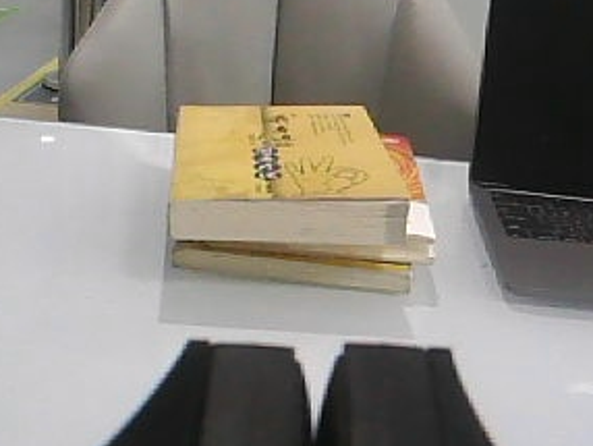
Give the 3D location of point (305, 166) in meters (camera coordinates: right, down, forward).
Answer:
(0.006, -0.037, 0.669)

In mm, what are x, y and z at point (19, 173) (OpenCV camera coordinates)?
(-217, -39, 805)

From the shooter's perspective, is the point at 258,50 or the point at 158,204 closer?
the point at 158,204

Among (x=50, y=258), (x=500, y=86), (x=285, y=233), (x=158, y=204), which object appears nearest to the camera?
(x=285, y=233)

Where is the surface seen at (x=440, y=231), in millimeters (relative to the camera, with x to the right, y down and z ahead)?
(108, 6, 761)

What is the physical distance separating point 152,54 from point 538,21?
50.0 cm

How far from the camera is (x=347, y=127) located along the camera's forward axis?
29.81 inches

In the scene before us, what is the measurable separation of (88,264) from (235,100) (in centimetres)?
58.9

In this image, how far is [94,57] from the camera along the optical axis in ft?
3.67

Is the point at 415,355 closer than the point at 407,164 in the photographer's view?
Yes

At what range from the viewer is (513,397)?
0.54 metres

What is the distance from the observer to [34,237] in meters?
0.69

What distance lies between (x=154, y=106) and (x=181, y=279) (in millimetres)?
545

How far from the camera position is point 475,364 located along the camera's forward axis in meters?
0.57

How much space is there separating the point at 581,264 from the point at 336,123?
20.6 cm

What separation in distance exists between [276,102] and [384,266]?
636 millimetres

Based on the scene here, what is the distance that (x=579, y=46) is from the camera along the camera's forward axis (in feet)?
2.69

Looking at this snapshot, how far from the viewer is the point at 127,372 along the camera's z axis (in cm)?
53.7

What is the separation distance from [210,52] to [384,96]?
21.3 cm

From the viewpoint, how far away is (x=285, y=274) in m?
0.65

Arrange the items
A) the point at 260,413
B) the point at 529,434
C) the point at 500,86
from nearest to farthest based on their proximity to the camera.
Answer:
the point at 260,413 → the point at 529,434 → the point at 500,86

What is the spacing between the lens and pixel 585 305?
0.66 m

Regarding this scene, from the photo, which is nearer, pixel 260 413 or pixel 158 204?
pixel 260 413
